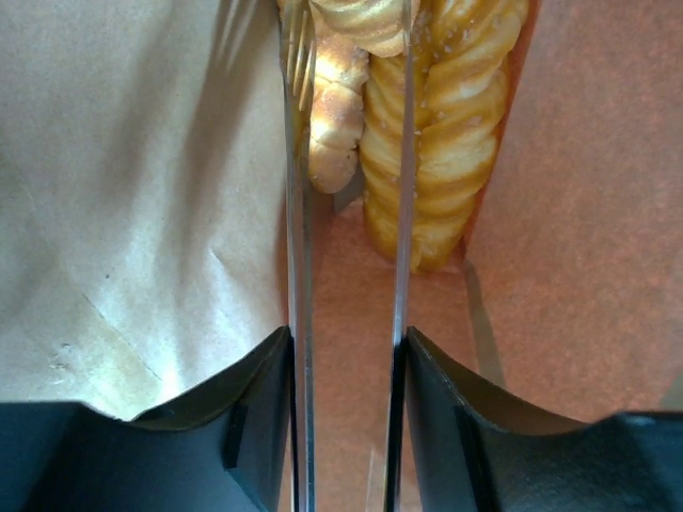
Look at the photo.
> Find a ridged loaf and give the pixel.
[459, 128]
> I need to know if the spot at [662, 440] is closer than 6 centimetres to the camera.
Yep
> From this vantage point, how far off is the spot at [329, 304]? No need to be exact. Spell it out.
Thirty centimetres
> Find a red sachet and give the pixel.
Not in frame
